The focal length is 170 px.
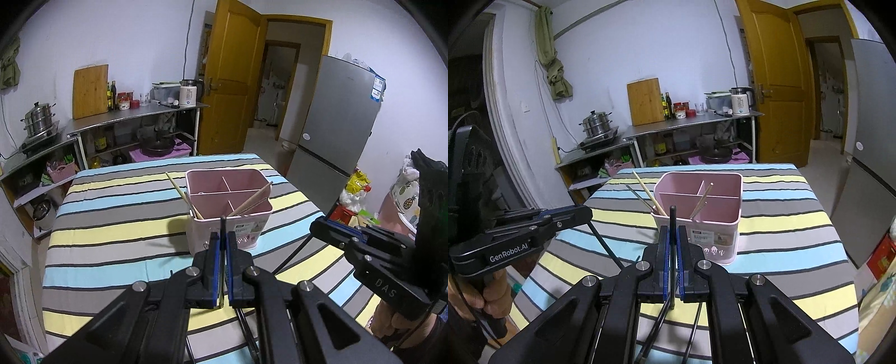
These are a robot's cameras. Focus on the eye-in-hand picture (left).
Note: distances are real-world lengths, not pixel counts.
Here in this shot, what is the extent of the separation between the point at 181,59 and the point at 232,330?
1.976 metres

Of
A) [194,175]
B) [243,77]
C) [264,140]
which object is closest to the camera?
[194,175]

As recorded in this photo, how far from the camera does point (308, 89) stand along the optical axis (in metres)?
2.231

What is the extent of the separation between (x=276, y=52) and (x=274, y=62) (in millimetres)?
359

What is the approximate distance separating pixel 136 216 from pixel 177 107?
110.9 centimetres

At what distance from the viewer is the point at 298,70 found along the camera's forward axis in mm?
2199

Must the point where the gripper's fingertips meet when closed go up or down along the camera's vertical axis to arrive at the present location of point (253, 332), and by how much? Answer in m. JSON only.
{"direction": "down", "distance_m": 0.198}

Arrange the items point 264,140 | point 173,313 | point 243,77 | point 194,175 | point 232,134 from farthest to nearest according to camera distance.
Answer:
point 264,140 → point 232,134 → point 243,77 → point 194,175 → point 173,313

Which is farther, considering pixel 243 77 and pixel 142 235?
pixel 243 77

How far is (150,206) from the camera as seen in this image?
40.2 centimetres

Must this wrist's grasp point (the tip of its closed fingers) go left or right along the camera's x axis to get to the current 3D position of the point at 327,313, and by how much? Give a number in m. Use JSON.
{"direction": "right", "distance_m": 0.044}

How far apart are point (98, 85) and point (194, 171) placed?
1.395 m

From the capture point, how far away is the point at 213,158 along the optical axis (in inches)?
26.06

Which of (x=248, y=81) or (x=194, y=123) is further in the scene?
(x=248, y=81)

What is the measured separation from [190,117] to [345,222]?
1.753 m

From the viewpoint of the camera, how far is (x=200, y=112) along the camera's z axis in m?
1.509

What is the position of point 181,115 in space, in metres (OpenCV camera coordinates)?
(-0.433, -0.822, 1.690)

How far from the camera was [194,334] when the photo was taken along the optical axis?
0.201 m

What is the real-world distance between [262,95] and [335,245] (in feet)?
12.911

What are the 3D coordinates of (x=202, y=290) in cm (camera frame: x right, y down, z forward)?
(-0.9, 4.6, 7.2)

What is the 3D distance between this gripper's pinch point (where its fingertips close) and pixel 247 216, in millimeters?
153

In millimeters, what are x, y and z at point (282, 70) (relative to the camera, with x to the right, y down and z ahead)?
(1329, -2617, 2867)

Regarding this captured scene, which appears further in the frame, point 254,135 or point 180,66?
point 254,135

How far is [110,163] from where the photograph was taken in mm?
1361

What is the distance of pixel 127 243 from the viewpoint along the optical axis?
30.9 centimetres

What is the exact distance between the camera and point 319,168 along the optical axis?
44.67 inches

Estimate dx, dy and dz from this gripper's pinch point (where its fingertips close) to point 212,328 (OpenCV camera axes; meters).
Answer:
(-0.014, 0.184, 0.085)
